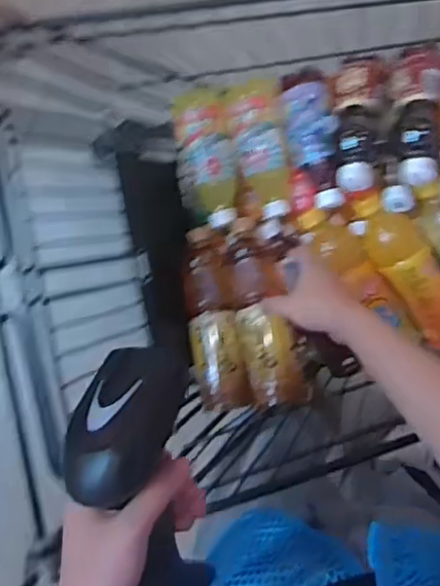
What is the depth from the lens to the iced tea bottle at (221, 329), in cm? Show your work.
Edge pixels: (193, 229), (228, 410)
Physical size parallel to the image plane ≈ 21.8 cm
Size in pixels = √((228 - 193)² + (410 - 229)²) = 184 px
Focal length ≈ 650 px
Distance from the camera = focal length · physical size / size in pixels = 650 · 21.8 / 184 = 77.0 cm
